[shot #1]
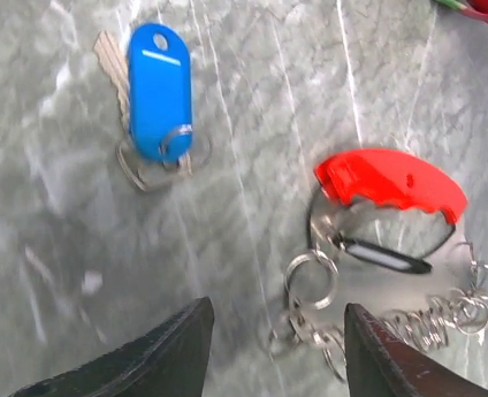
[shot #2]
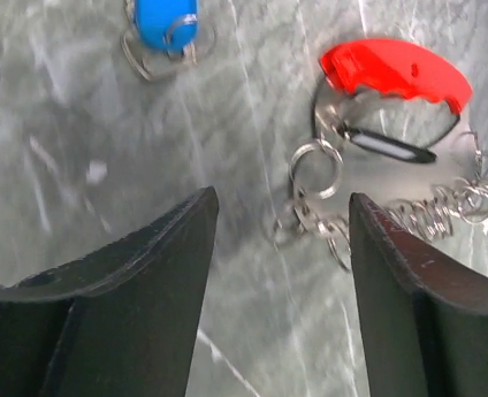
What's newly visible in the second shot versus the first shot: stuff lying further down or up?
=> Down.
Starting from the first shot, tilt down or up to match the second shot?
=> Down.
